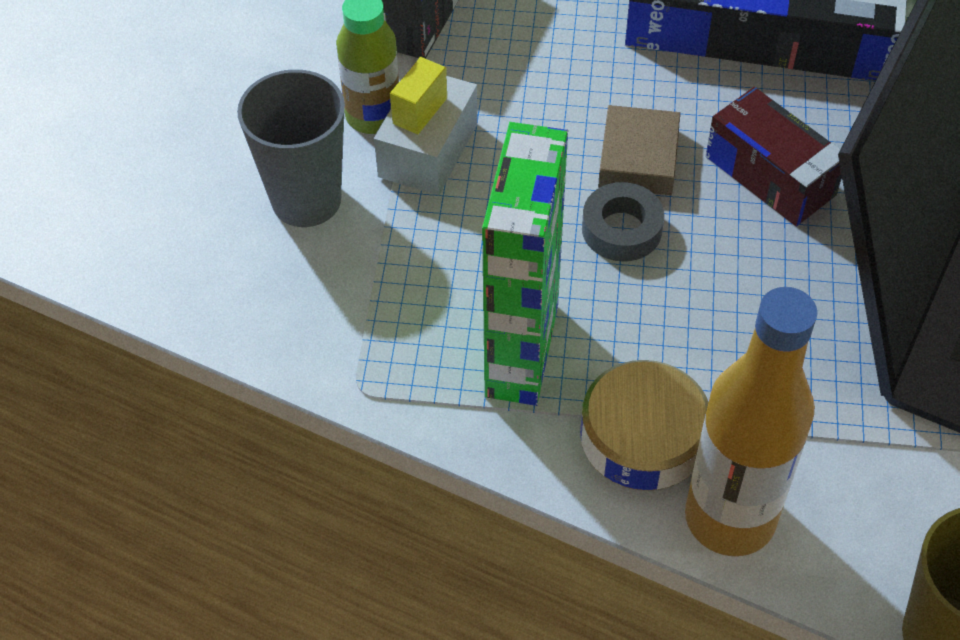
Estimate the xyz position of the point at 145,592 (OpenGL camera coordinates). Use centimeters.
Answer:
(-36.2, -29.5, -158.4)

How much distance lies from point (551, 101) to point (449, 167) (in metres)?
0.11

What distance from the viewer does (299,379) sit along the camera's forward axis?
1020mm

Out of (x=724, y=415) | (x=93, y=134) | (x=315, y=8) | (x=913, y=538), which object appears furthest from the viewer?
(x=315, y=8)

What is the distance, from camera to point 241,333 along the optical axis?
3.423ft

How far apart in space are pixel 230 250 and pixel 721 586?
1.423 ft

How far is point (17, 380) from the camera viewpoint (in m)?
1.74

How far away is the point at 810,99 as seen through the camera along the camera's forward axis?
1.16m

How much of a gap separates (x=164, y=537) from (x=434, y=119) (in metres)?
0.73

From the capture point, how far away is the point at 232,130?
1.16 metres

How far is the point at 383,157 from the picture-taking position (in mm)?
1100

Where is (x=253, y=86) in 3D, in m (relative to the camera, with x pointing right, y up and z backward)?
(-0.161, 0.166, -1.043)

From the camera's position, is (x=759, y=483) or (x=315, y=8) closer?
(x=759, y=483)

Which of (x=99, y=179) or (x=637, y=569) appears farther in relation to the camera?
(x=99, y=179)

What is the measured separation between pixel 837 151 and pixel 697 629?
26.07 inches

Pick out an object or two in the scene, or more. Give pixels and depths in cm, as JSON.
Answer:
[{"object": "box", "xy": [523, 260], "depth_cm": 87.1}]

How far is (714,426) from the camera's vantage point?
2.766ft

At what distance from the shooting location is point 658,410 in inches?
37.74
